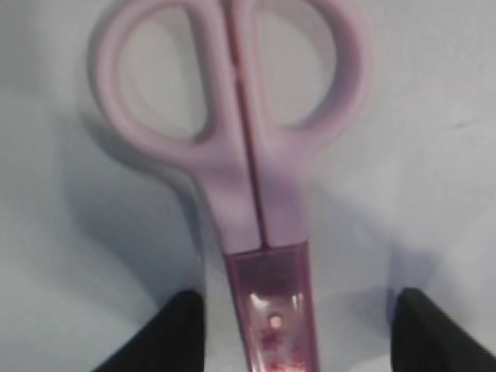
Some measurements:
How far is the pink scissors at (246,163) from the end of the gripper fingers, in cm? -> Approx. 4.0 cm
